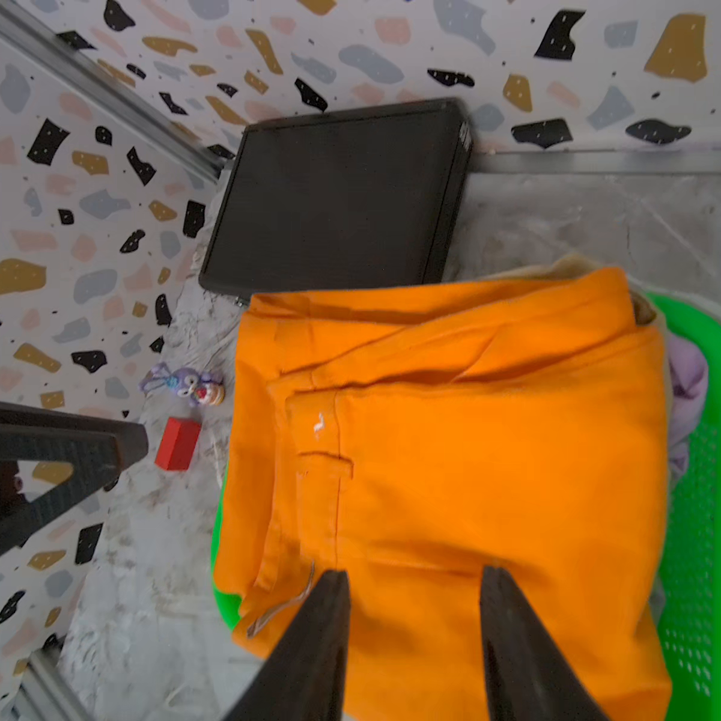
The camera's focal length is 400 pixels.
[request] vertical offset of the basket near <711, 624> from the tool axis in the tool frame? I need it in centimeters.
[reply] 12.4 down
[request] how far are the fingertips from the cloth near <450, 426>? I need it in centimeters. Leave out the unit.
[reply] 14.3
[request] The basket near <711, 624> sideways from the fingers: how far? I need it in centimeters.
[reply] 15.3 right
[request] If the end effector travels 5 cm straight along where it's pointed, does it stop short of the basket near <711, 624>?
[reply] yes
